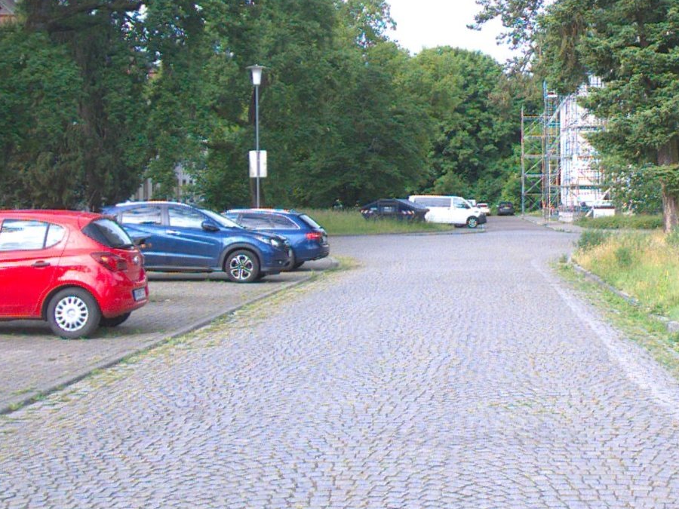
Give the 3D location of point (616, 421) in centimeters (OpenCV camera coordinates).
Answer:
(189, 109, 822)

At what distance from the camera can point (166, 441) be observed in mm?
8051

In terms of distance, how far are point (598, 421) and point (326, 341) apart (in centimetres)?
537

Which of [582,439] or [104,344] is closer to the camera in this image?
[582,439]

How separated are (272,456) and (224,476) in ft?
1.37

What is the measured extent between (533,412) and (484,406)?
0.46m

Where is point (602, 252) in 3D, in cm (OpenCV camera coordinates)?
(627, -4, 2870)

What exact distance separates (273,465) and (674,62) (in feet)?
102

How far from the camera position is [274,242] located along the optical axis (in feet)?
84.1

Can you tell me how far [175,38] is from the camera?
46.2 metres

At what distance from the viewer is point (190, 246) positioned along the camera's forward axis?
25480mm

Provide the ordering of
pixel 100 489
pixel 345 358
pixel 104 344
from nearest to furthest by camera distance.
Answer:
1. pixel 100 489
2. pixel 345 358
3. pixel 104 344

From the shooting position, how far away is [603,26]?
121ft

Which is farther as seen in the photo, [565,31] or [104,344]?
[565,31]

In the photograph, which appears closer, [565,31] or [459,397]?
[459,397]

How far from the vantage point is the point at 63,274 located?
15.2 meters

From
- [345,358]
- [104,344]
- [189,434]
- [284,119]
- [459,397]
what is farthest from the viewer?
[284,119]

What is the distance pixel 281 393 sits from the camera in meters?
9.96

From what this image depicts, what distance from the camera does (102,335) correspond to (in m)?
15.4

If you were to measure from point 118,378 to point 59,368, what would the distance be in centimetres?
98

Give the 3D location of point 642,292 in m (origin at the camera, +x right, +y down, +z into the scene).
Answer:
(4.65, 0.57, 18.41)

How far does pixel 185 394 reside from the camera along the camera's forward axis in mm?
10121

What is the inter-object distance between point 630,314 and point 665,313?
1.51m
